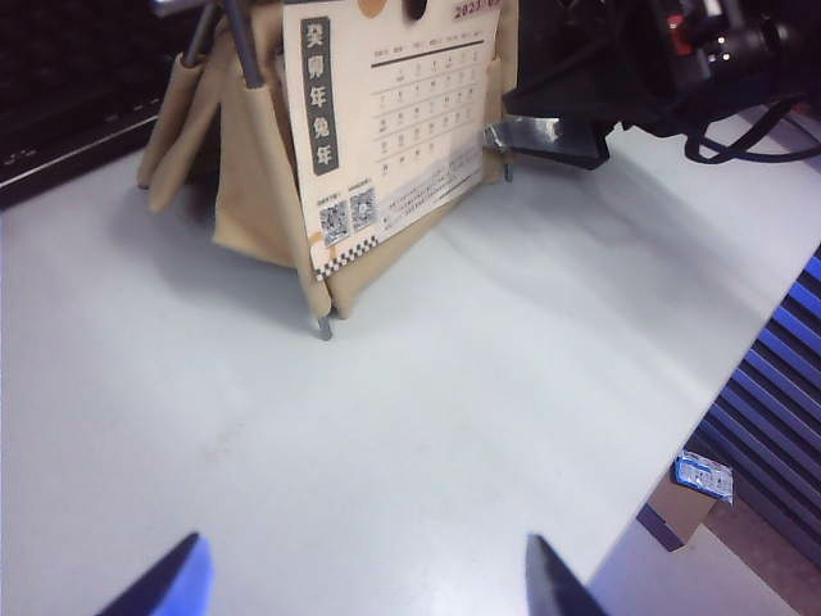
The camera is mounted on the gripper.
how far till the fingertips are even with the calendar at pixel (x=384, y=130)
Something like 8.1 in.
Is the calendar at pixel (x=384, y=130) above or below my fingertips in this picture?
In the picture, the calendar at pixel (x=384, y=130) is above the fingertips.
